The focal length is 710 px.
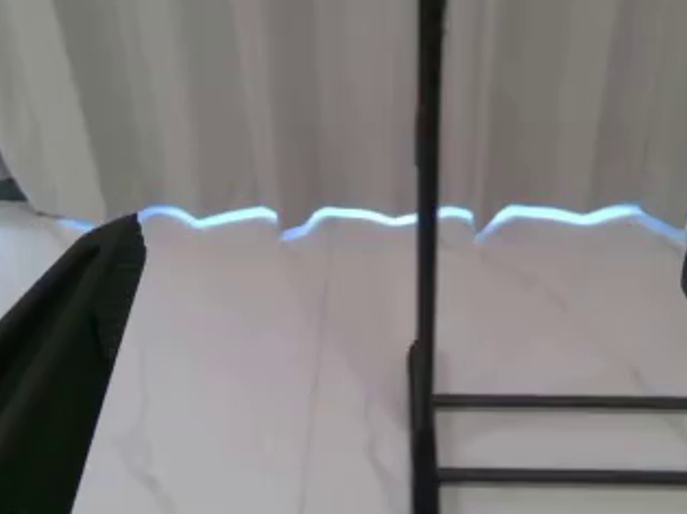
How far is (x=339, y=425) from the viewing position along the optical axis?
1.085m

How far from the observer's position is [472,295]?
1.351 m

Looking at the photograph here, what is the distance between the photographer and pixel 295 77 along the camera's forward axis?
1.411 m

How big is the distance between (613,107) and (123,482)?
1136mm

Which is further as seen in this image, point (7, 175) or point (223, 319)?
point (7, 175)

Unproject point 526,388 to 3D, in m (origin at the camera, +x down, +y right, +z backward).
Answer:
(0.215, 0.299, -1.141)

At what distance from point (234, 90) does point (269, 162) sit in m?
0.162

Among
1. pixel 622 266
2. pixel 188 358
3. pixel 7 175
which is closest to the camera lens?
pixel 188 358

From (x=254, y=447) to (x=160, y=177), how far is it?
75.2 centimetres

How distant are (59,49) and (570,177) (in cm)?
106.9

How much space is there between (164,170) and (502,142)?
2.409 ft

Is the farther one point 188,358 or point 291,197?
point 291,197

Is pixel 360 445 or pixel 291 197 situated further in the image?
pixel 291 197

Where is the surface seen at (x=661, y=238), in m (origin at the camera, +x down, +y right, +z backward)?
(-0.039, 0.683, -1.495)

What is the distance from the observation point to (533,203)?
1558 millimetres

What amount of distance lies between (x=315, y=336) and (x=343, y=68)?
1.782 feet

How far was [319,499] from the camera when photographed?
3.185ft

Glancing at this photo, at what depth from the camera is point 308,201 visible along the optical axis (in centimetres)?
155.1

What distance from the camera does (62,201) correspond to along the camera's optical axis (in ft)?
5.198

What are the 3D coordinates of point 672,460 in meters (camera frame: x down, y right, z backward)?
(0.295, 0.476, -1.005)

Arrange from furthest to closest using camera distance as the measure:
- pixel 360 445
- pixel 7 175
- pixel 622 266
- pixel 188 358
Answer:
pixel 7 175
pixel 622 266
pixel 188 358
pixel 360 445

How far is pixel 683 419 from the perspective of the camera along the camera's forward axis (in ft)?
3.489

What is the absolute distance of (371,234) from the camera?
1.538 meters
